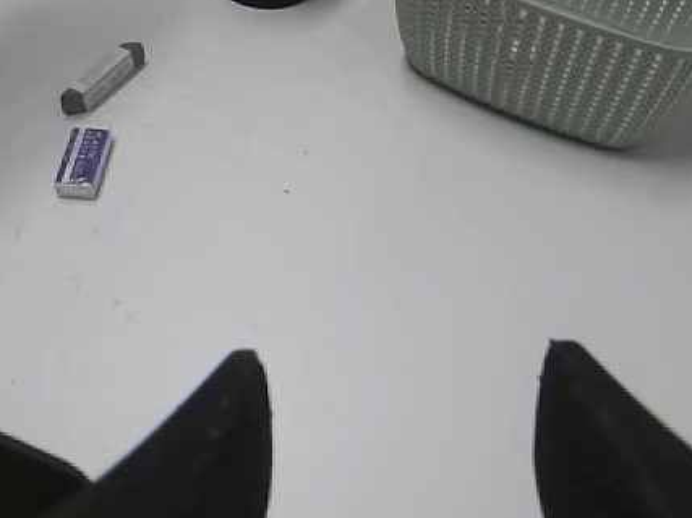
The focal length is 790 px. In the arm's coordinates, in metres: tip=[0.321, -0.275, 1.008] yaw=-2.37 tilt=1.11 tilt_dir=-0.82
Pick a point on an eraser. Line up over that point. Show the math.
Eraser: pixel (83, 161)
Going straight down, the gripper lands: below the picture
Gap right in the picture ~ -0.160 m
Gap up in the picture ~ 0.256 m
Picture right, in the arm's axes = (cos(yaw), sin(yaw)) = (cos(-2.37), sin(-2.37)) = (-0.717, -0.697)
Picture up, in the arm's axes = (-sin(yaw), cos(yaw)) = (0.697, -0.717)
Move = gap right * picture right + gap up * picture up = -0.160 * (-0.717, -0.697) + 0.256 * (0.697, -0.717) = (0.293, -0.072) m
Goal = tip + move = (0.321, -0.275) + (0.293, -0.072) = (0.614, -0.347) m
Length of the move = sqrt(0.293**2 + (-0.072)**2) = 0.302 m
Already lined up (within 0.02 m)? 0.302 >= 0.02, so no
